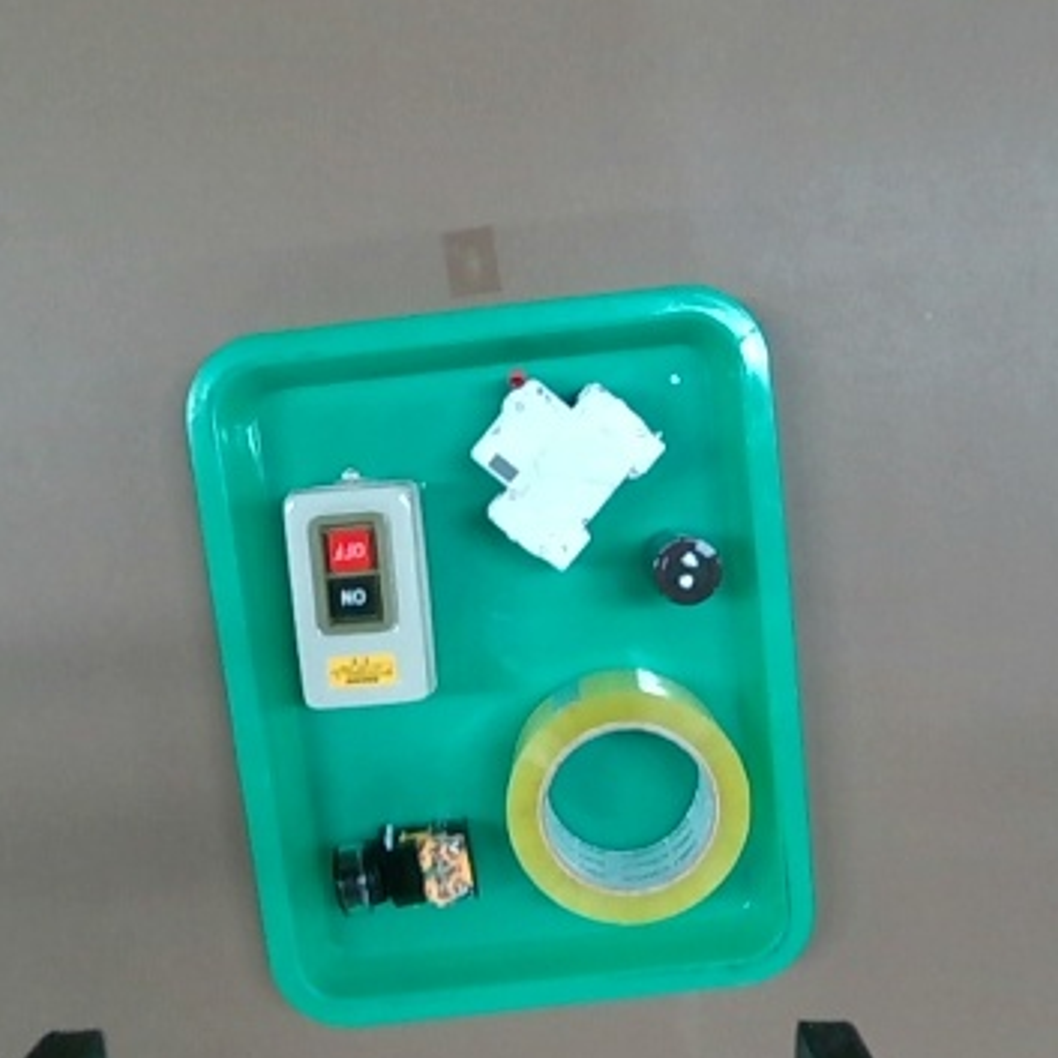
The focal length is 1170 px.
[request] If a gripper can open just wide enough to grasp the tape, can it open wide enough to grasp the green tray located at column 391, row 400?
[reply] no
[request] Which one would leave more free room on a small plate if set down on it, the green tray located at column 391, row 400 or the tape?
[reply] the tape
